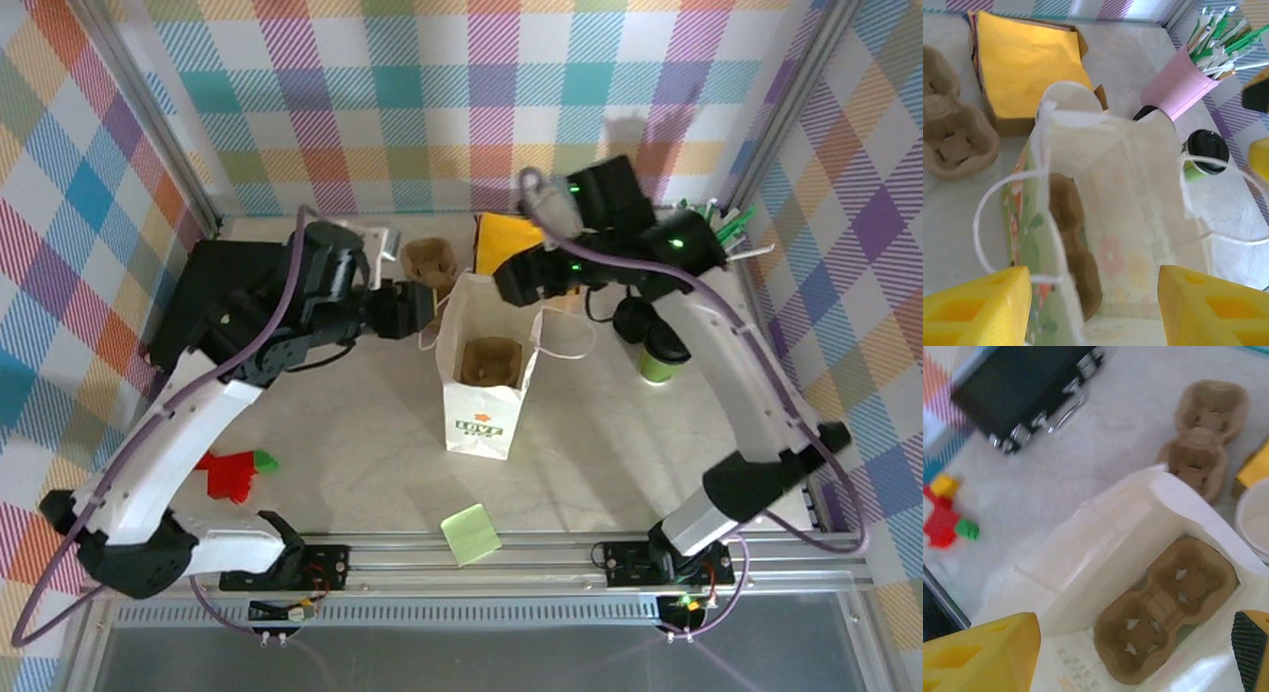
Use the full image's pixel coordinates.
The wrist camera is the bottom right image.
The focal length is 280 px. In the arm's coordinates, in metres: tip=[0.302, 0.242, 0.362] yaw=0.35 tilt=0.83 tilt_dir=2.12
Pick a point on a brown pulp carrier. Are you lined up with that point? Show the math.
Brown pulp carrier: pixel (1168, 609)
Going straight down, the gripper lands at: (1185, 624)
Gap right in the image: about -0.021 m
Gap up in the image: about 0.018 m
Image right, in the arm's axes = (cos(yaw), sin(yaw)) = (cos(0.35), sin(0.35)) = (0.939, 0.343)
Image up, in the arm's axes = (-sin(yaw), cos(yaw)) = (-0.343, 0.939)
Move = gap right * image right + gap up * image up = -0.021 * (0.939, 0.343) + 0.018 * (-0.343, 0.939) = (-0.026, 0.010) m
Goal = tip + move = (0.302, 0.242) + (-0.026, 0.010) = (0.276, 0.252) m
Distance to move = sqrt((-0.026)^2 + 0.010^2) = 0.028 m
Lined up (within 0.02 m)? 0.028 >= 0.02, so no
